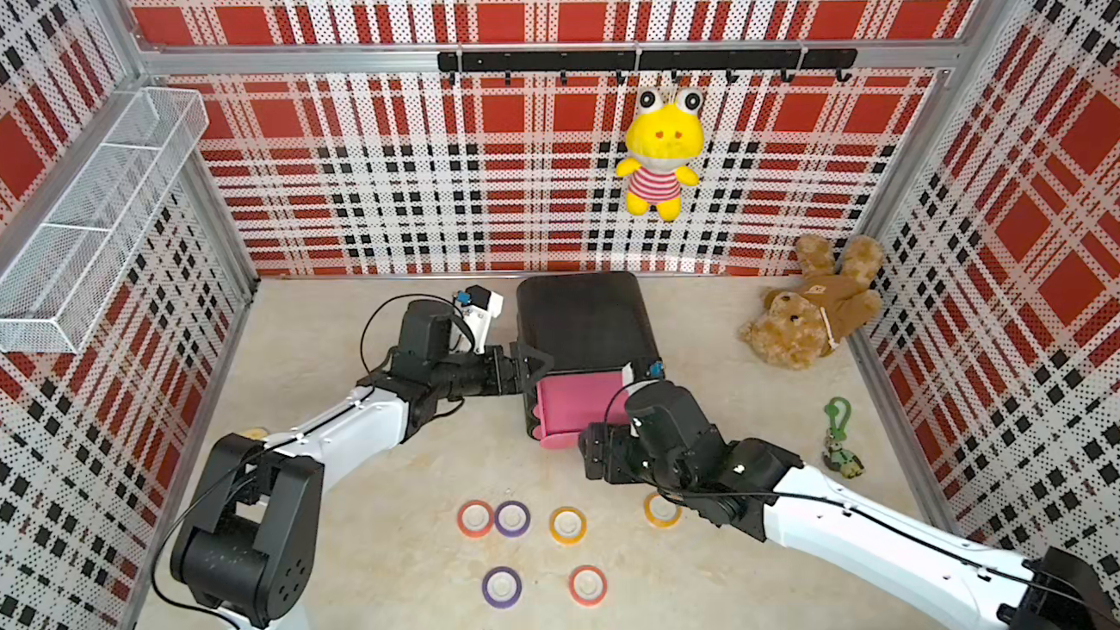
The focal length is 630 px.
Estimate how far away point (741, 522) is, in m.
0.57
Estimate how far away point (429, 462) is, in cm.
99.2
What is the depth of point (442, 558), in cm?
89.7
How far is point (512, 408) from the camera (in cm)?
106.1
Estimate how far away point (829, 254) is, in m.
1.18
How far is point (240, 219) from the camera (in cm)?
118.1
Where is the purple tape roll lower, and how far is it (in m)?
(502, 585), 0.866 m
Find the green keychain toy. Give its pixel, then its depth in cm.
(839, 407), 104.7 cm
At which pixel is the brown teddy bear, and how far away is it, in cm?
(793, 328), 104.2 cm
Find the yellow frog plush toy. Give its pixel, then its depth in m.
(664, 142), 0.937 m
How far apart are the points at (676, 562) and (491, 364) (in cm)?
39.1
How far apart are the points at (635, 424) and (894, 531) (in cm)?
23.5
